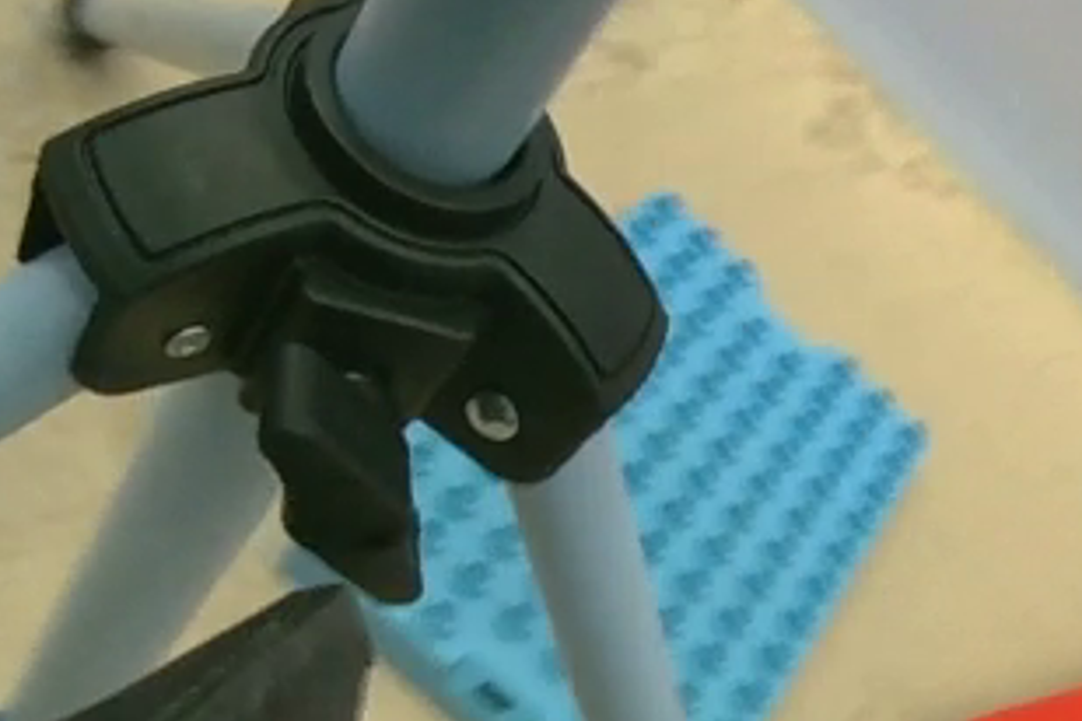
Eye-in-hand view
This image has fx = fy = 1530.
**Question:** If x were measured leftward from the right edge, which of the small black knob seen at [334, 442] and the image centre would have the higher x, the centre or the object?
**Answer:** the object

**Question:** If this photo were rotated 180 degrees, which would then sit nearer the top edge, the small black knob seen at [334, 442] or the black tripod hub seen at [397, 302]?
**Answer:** the small black knob

